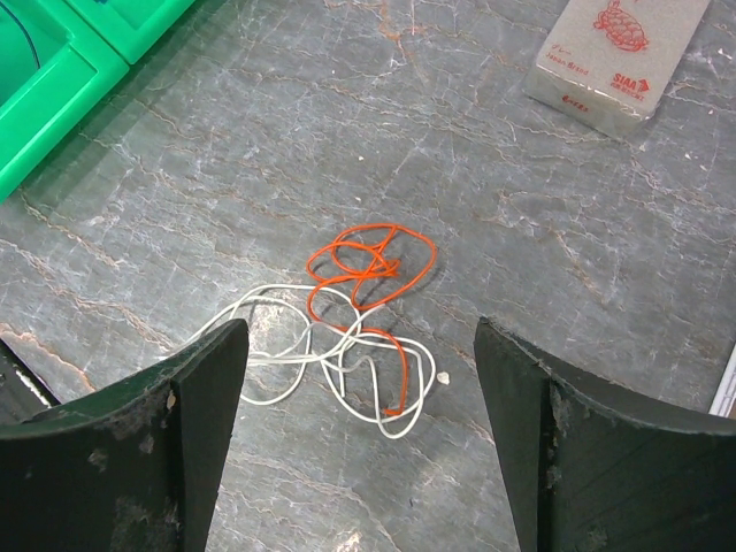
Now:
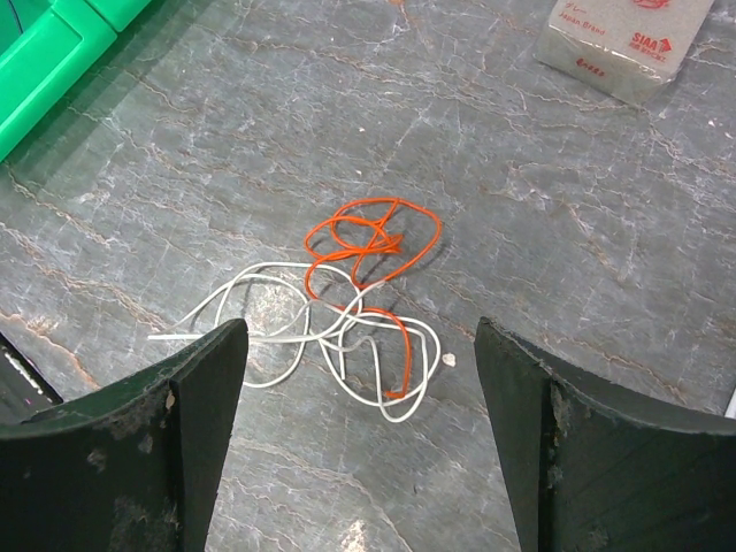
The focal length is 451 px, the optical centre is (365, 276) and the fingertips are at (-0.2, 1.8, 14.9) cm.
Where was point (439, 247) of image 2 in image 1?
[434, 271]
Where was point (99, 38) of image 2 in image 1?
[112, 71]
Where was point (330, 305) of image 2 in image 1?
[331, 326]
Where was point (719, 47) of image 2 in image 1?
[694, 85]
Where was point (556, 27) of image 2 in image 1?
[543, 66]
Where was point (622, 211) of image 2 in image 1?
[606, 237]
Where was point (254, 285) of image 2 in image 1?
[258, 306]
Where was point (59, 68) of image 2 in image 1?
[74, 99]
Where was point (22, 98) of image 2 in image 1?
[37, 129]
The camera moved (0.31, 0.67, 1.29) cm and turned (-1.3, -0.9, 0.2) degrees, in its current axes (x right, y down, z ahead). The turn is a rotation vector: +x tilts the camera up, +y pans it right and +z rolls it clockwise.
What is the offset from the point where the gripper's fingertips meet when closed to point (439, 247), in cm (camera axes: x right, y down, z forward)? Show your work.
In image 1: (434, 271)
Lens distortion: small
Without the rotation = (434, 271) rotated by (1.3, 0.9, -0.2) degrees = (441, 260)
Shift in y = 260 - 247 = 13 px
Pixels from centre = 260 - 276 = -16 px
Depth = (focal length × move down - pixels from centre × move ahead) / shift = (451 × 0.67 - (-16) × 1.29) / 13 = (302.17 - (-20.64)) / 13 = 322.81 / 13 = 24.8 cm
Right of the camera = (x - centre x) × depth / focal length = (439 - 365) × 24.8 / 451 = 4.1 cm
Down from the camera = (y - centre y) × depth / focal length = (247 - 276) × 24.8 / 451 = -1.6 cm
Offset = (right, down, depth) - fingertips = (4.1, -1.6, 24.8) - (-0.2, 1.8, 14.9) = (4.3, -3.4, 9.9) cm
Between the fingers? no
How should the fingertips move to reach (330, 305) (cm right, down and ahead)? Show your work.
In image 1: (331, 326)
Lens distortion: small
Without the rotation = (331, 326) rotated by (1.3, 0.9, -0.2) degrees = (338, 316)
Shift in y = 316 - 305 = 11 px
Pixels from centre = 316 - 276 = 40 px
Depth = (focal length × move down - pixels from centre × move ahead) / shift = (451 × 0.67 - 40 × 1.29) / 11 = (302.17 - 51.6) / 11 = 250.57 / 11 = 22.8 cm
Right of the camera = (x - centre x) × depth / focal length = (330 - 365) × 22.8 / 451 = -1.8 cm
Down from the camera = (y - centre y) × depth / focal length = (305 - 276) × 22.8 / 451 = 1.5 cm
Offset = (right, down, depth) - fingertips = (-1.8, 1.5, 22.8) - (-0.2, 1.8, 14.9) = (-1.6, -0.3, 7.9) cm
Between the fingers? no
